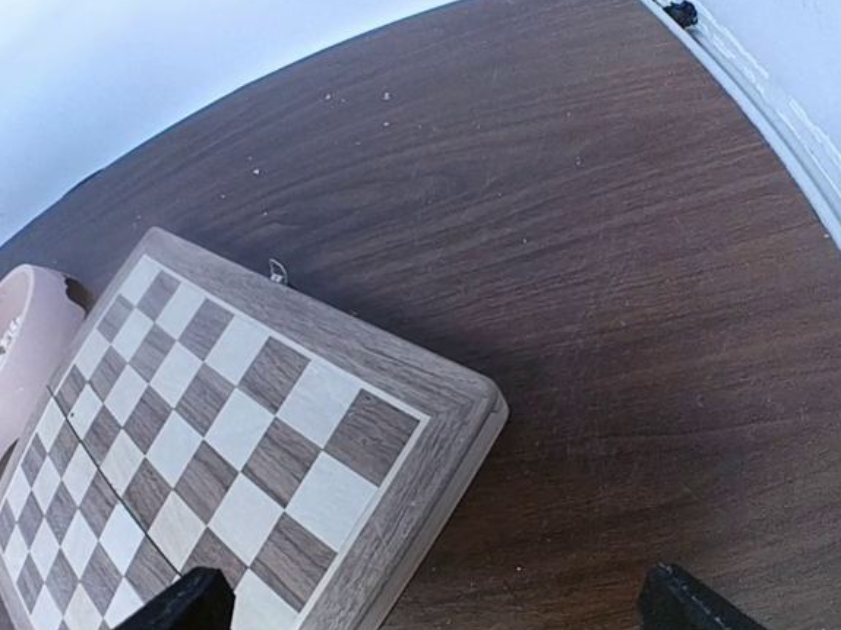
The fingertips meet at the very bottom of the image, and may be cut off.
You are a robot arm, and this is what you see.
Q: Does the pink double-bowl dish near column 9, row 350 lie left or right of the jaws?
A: Left
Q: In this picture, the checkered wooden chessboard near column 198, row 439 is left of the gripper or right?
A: Left
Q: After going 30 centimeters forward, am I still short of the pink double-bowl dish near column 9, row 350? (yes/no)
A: No
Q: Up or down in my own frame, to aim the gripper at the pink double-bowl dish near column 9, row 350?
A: Down
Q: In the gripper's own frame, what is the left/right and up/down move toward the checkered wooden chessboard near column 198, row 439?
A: Left 4.4 inches; down 1.8 inches
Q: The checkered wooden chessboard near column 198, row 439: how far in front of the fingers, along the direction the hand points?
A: 4.6 inches
